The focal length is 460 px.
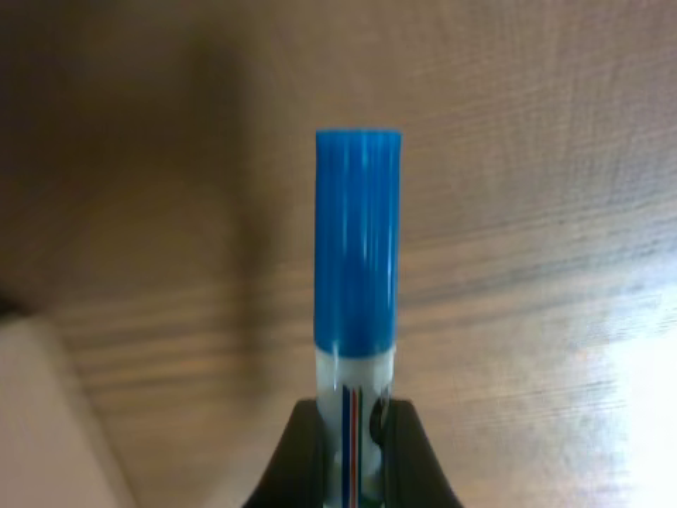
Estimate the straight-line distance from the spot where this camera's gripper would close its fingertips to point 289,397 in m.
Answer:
0.086

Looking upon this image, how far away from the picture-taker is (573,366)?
150mm

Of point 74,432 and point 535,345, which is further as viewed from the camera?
point 74,432

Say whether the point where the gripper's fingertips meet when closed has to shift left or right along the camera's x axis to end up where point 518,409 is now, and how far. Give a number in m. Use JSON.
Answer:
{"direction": "right", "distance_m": 0.060}

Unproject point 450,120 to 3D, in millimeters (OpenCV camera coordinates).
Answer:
(34, -40, 137)

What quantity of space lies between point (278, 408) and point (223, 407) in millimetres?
23

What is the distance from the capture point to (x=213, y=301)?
17.0 cm

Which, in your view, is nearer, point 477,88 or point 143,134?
point 477,88

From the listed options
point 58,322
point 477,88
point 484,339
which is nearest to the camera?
point 477,88

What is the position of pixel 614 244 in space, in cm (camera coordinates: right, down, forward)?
(8.5, -0.3, 13.7)

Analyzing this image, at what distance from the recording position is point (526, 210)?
5.50 inches

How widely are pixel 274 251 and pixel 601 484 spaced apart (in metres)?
0.144

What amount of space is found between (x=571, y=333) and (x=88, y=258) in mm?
175

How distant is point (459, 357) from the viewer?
15.7 centimetres

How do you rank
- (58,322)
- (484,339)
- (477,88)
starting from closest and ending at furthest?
(477,88) → (484,339) → (58,322)

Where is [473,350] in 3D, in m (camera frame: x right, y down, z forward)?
(0.046, 0.033, 0.155)

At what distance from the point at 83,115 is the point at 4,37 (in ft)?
0.118

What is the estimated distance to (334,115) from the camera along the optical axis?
5.65 inches

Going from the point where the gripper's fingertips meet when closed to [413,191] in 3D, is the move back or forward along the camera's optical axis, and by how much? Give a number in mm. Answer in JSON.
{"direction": "forward", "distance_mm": 50}

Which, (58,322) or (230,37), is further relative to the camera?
(58,322)

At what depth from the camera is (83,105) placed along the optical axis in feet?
0.524

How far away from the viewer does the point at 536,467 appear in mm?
163

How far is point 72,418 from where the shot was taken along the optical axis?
0.622ft

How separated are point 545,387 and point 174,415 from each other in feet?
0.470

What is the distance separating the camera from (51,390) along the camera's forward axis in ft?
0.603

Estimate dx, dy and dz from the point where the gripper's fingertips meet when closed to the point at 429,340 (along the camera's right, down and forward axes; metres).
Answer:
(0.028, -0.005, 0.063)
